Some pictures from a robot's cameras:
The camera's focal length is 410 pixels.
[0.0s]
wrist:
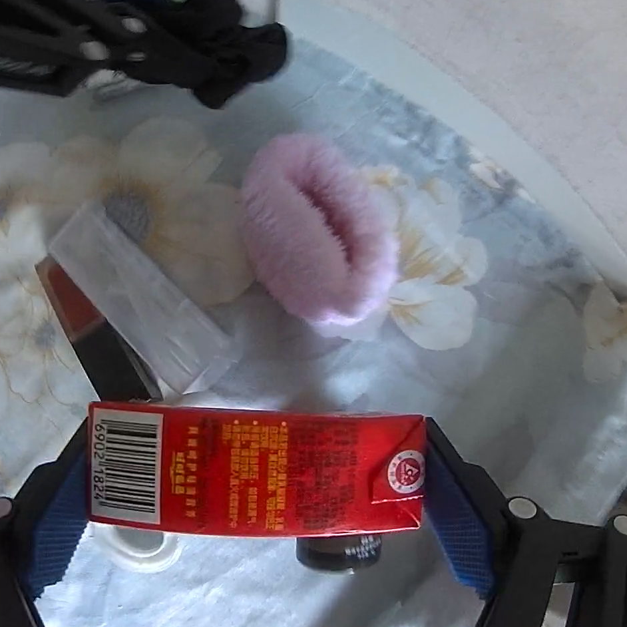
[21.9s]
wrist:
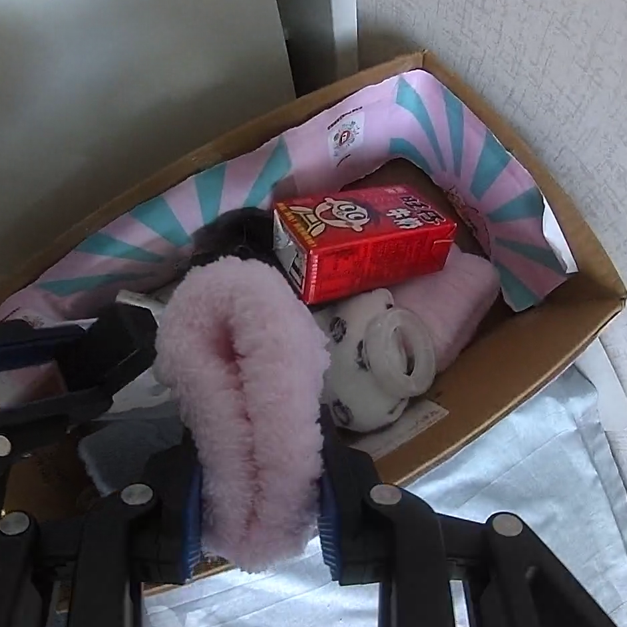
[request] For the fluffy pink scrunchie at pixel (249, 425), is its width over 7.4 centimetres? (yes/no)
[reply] no
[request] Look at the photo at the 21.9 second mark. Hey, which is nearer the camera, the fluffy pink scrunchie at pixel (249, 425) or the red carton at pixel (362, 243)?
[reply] the fluffy pink scrunchie
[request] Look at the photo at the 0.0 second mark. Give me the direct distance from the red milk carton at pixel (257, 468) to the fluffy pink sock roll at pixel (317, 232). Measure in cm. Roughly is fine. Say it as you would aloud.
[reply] eight centimetres
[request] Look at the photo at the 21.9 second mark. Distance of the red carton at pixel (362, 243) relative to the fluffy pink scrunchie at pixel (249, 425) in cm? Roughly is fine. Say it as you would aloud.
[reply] eleven centimetres
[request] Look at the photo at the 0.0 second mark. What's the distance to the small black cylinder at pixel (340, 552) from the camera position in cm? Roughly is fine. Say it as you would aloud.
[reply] twelve centimetres
